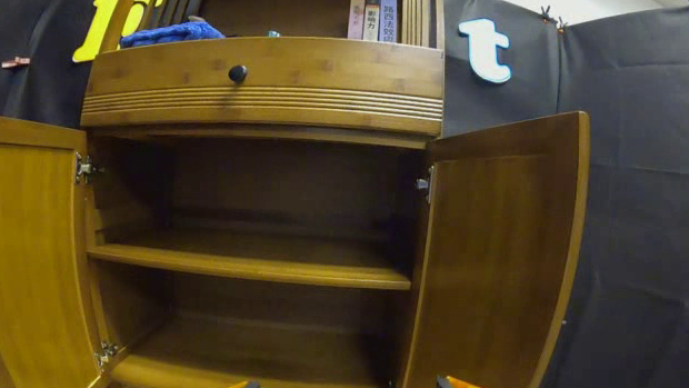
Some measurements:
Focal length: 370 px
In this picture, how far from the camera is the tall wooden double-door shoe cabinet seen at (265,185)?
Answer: 0.845 m
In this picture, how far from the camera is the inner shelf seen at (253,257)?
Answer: 0.561 m
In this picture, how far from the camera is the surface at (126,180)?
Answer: 0.606 m
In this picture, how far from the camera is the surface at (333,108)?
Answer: 0.467 m
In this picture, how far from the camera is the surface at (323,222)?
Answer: 0.853 m
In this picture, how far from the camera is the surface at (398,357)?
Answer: 0.509 m
